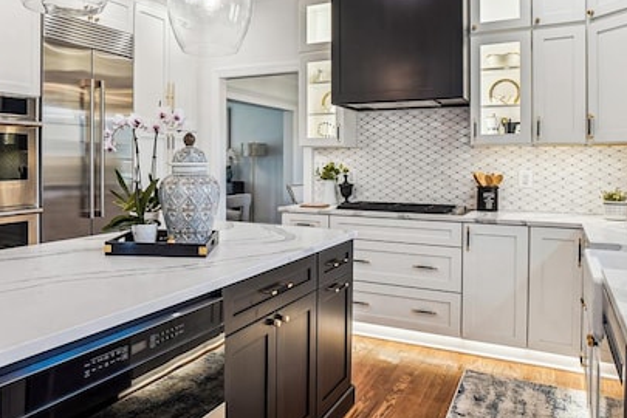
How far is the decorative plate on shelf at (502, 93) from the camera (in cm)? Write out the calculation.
Endpoints: (488, 91), (520, 91)
True size ≈ 22.6 cm
Size in pixels = 520 - 488 = 32 px
Focal length ≈ 540 px
Distance = focal length × true size / size in pixels = 540 × 22.6 / 32 = 381.4 cm
